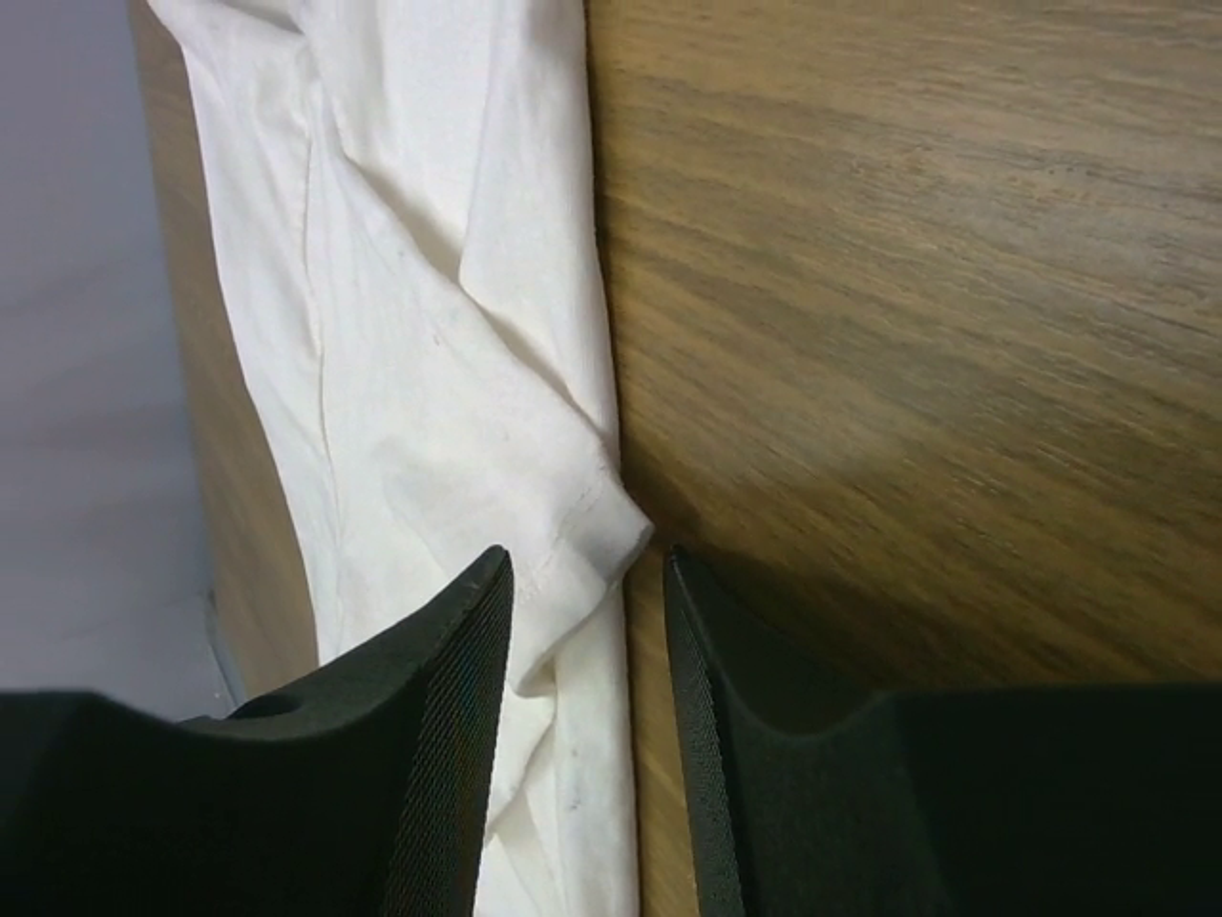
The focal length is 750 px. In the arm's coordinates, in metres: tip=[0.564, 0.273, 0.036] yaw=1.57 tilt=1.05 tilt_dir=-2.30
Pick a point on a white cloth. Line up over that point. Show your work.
White cloth: at (396, 144)
Where the gripper would land: (614, 553)
Error right in the picture ≈ -0.083 m
Error up in the picture ≈ 0.087 m
Picture right, in the arm's axes = (cos(yaw), sin(yaw)) = (cos(1.57), sin(1.57)) = (0.001, 1.000)
Picture up, in the arm's axes = (-sin(yaw), cos(yaw)) = (-1.000, 0.001)
Move = error right · picture right + error up · picture up = -0.083 · (0.001, 1.000) + 0.087 · (-1.000, 0.001) = (-0.087, -0.083) m
New position = tip + move = (0.564, 0.273) + (-0.087, -0.083) = (0.477, 0.190) m
Length of the move = √((-0.087)² + (-0.083)²) = 0.120 m
Lined up to begin with (within 0.02 m)? 0.120 ≥ 0.02, so no
